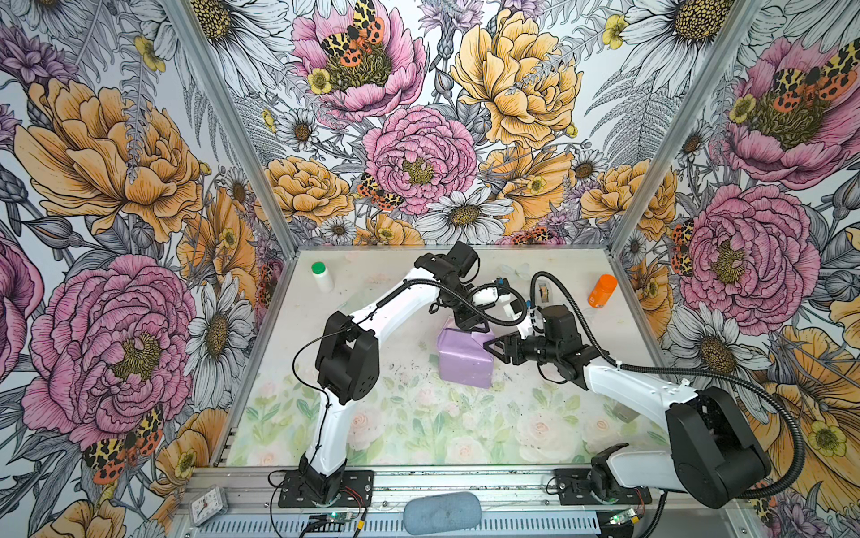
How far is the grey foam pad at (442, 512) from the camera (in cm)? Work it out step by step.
Real size ≈ 16.2 cm
Opposite edges: (403, 518), (481, 507)
Apparent size = √((481 − 403)² + (518 − 507)²) = 79 px
Focal length ≈ 340 px
Depth = focal length × real size / apparent size = 340 × 16.2 / 79 = 69.7 cm
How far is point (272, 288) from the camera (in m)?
1.17
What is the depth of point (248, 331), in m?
1.02
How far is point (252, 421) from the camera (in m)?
0.85
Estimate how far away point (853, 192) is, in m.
0.56
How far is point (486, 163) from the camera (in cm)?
103.8
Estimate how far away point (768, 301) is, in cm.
70.6
